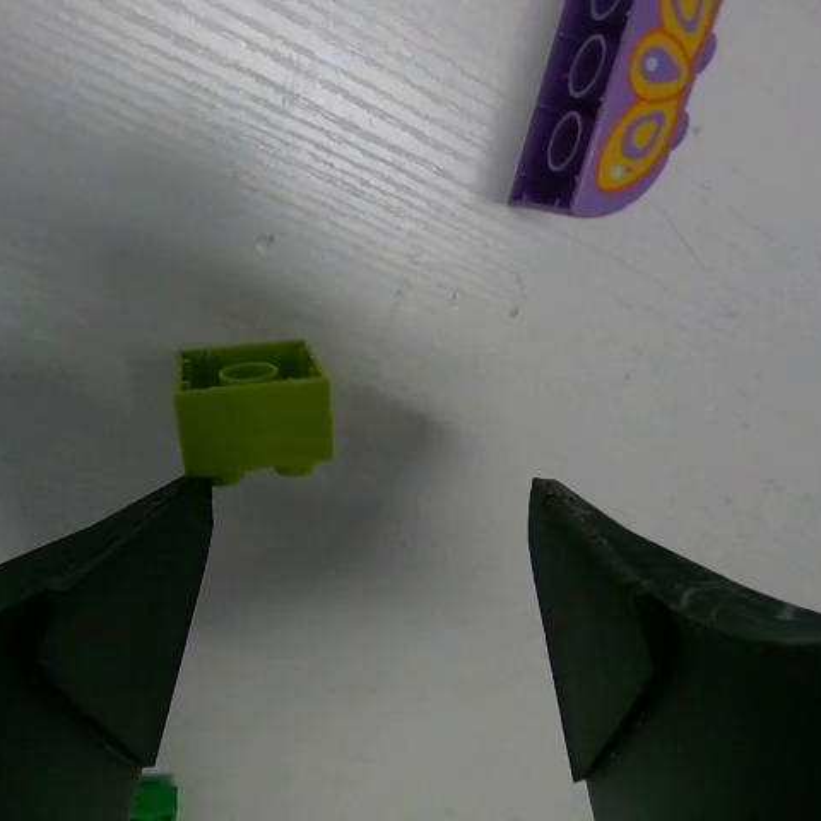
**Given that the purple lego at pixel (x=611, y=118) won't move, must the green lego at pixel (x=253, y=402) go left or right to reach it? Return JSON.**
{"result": "right"}

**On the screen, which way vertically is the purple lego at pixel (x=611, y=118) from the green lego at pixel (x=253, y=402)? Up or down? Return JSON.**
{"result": "up"}

